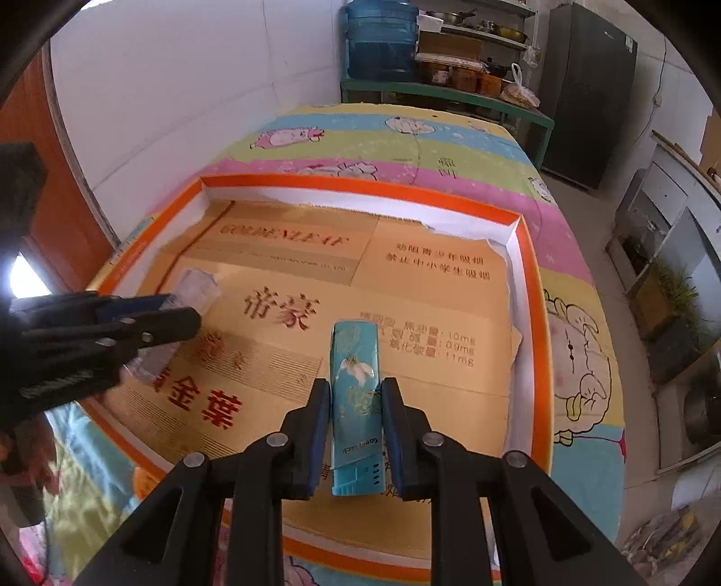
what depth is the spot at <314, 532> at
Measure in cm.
9.5 centimetres.

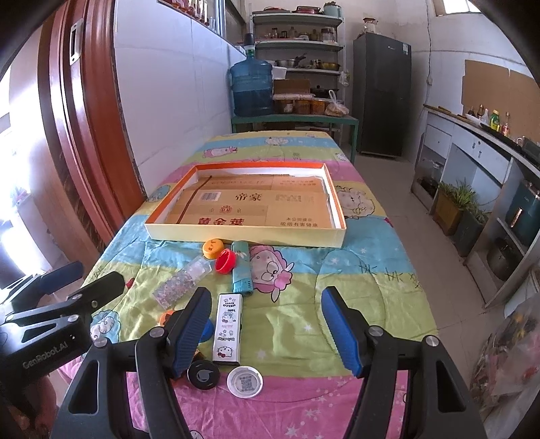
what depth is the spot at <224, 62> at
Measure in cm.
86.2 centimetres.

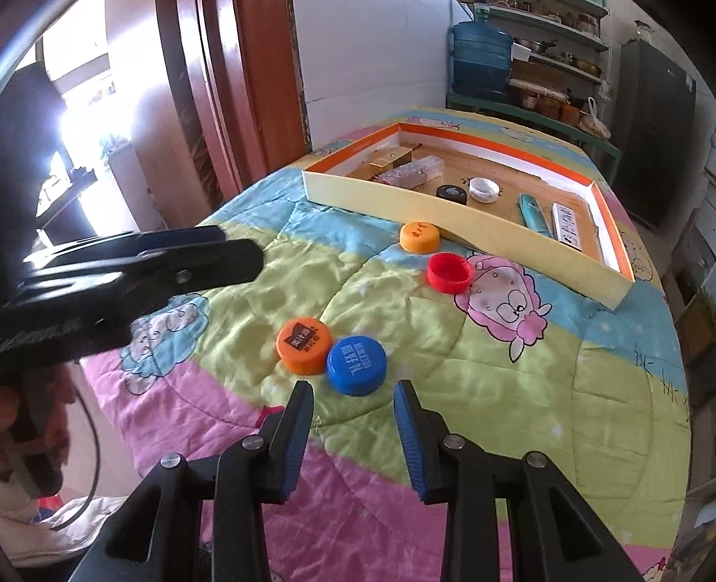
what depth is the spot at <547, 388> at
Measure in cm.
12.2 centimetres.

